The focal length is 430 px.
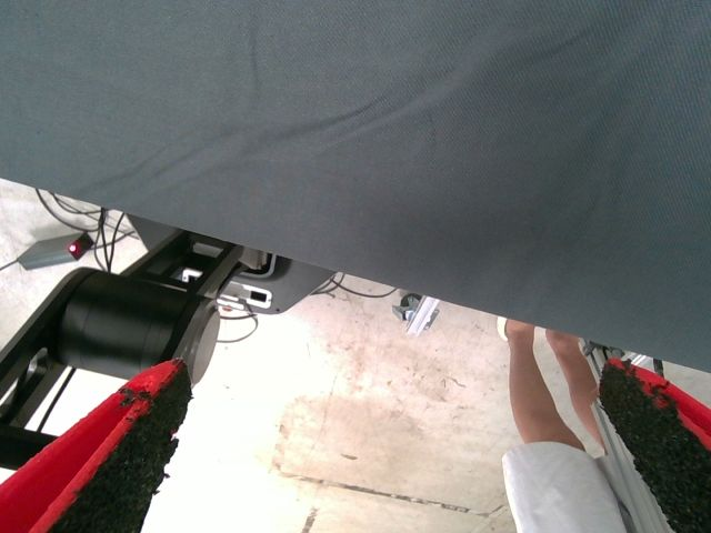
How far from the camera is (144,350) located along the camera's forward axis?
44.1cm

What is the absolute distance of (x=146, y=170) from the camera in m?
0.202

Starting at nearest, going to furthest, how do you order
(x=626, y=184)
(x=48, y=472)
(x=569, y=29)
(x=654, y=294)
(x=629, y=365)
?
1. (x=48, y=472)
2. (x=629, y=365)
3. (x=569, y=29)
4. (x=626, y=184)
5. (x=654, y=294)

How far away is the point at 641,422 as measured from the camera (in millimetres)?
82

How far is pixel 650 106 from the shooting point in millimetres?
164

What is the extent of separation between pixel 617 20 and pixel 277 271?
943mm

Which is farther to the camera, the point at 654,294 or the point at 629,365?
the point at 654,294

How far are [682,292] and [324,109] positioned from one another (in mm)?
202

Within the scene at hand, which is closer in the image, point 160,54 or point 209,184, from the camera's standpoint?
point 160,54

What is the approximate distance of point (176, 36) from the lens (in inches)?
6.45

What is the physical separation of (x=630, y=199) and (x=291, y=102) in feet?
0.507

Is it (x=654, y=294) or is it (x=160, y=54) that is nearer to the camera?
(x=160, y=54)

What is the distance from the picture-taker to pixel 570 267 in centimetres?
21.6

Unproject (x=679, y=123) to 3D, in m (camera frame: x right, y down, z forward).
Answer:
(0.126, -0.060, 0.167)

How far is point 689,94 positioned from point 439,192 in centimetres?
10.0

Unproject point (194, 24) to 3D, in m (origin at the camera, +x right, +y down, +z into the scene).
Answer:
(-0.062, -0.095, 0.161)

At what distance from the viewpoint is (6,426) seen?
16.15 inches

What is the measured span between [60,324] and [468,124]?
44.4 cm

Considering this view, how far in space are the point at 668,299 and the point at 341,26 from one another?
0.210 m

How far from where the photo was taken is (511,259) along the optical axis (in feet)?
0.711

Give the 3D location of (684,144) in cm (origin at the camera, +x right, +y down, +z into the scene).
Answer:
(13.2, -5.3, 17.2)

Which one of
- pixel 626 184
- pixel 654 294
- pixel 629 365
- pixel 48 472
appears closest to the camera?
pixel 48 472

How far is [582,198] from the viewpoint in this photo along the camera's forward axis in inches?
7.54
